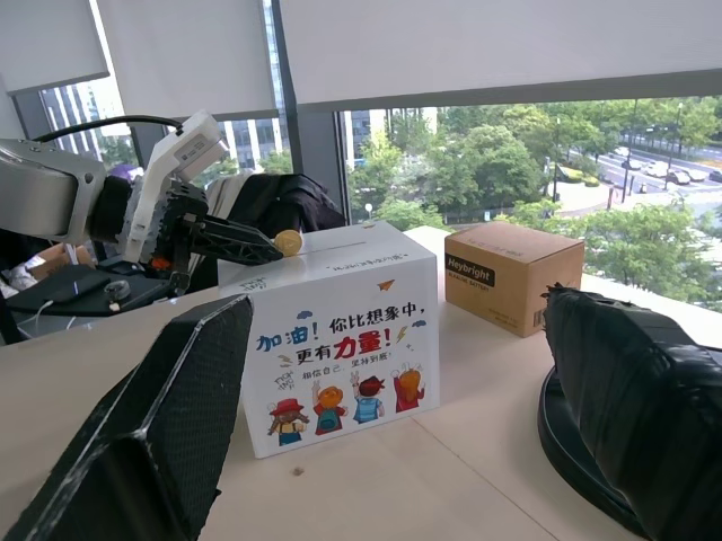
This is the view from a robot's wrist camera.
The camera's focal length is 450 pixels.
Input: distance from camera to the point at (474,328)? Roughly is fine.
Output: About 49cm.
Input: How far away does the point at (448,468) sit from the point where this was shot? Roughly is fine.
Output: The point at (448,468) sits about 31cm away.
Input: Which is more close to camera, the point at (649,448) or the point at (168,241)?
Output: That's the point at (649,448).
Input: Who's farther from the camera here, the point at (314,497) or the point at (630,77)?
Output: The point at (630,77), by depth.
Input: I'd like to know the distance between the point at (168,241) and the point at (630,77). Roughly is fine.
Output: Roughly 51cm in a straight line.
Input: What's the camera depth reading for the point at (489,274)? Roughly is fine.
Output: Looks like 48cm.
Input: How far apart are the point at (474,328) and the point at (448,468) in real space, point to point? Roughly is fine.
Output: Just about 21cm.
